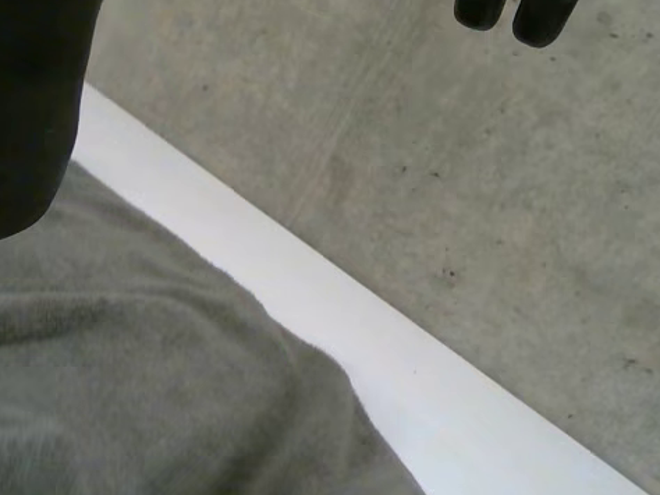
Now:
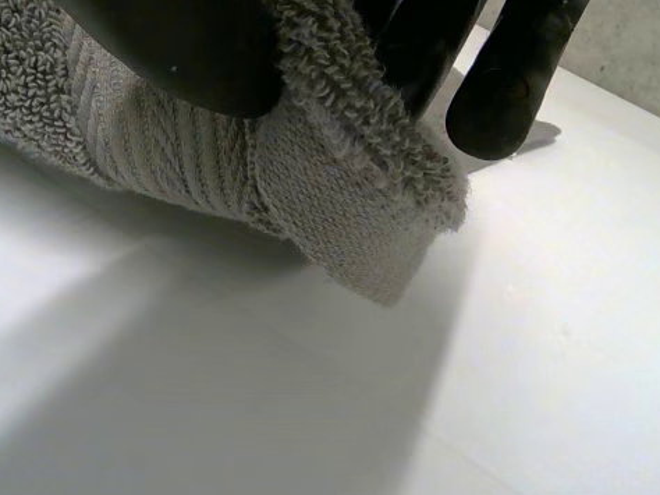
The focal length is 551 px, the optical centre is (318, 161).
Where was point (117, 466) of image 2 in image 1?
out of view
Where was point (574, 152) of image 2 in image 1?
out of view
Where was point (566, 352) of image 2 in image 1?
out of view
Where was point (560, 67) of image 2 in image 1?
[529, 408]
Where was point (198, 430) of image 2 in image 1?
out of view
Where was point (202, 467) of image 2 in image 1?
out of view
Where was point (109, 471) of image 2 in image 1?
out of view
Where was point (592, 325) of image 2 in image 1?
out of view
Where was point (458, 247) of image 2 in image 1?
out of view
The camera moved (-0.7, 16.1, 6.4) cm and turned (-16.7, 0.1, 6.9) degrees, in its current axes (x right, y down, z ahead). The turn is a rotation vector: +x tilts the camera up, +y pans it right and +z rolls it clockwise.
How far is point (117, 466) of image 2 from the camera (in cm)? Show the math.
Match in image 1: out of view, so can't triangulate
Depth ≈ 11.0 cm
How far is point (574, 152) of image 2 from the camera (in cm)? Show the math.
Match in image 1: out of view, so can't triangulate
Depth ≈ 35.1 cm
